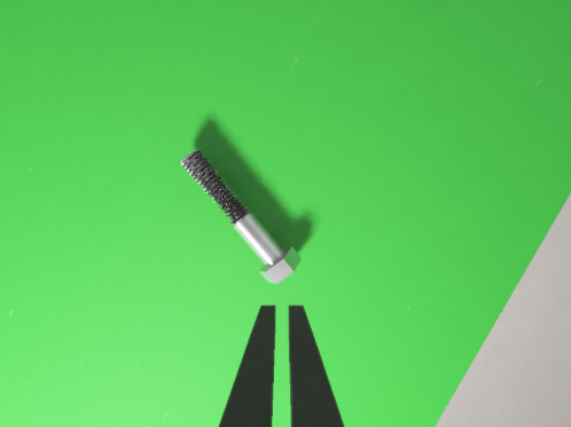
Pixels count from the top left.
> The bolt located at (243, 221) is how far from the camera? Answer in a sentence.
I'd say 0.200 m.
> What is the depth value of the spot at pixel (39, 346)? Tell me briefly.
0.242 m or so.
> Do you think the spot at pixel (440, 54) or the spot at pixel (176, 276) is closer to the camera? Answer in a sentence.
The spot at pixel (440, 54) is the nearer one.
> Seen from the camera, which is farther off, the spot at pixel (500, 31) or the spot at pixel (17, 251)? Answer in a sentence.
The spot at pixel (17, 251) is farther.
> How far back from the lens is the spot at pixel (486, 112)? Tell me briefly.
Estimated at 0.204 m.
> Need depth of the spot at pixel (403, 236) from the camera. Tell me briefly.
0.222 m, roughly.
> Tell me how far it is between the spot at pixel (500, 31) and the bolt located at (243, 221). Tell me briefly.
Looks like 0.199 m.
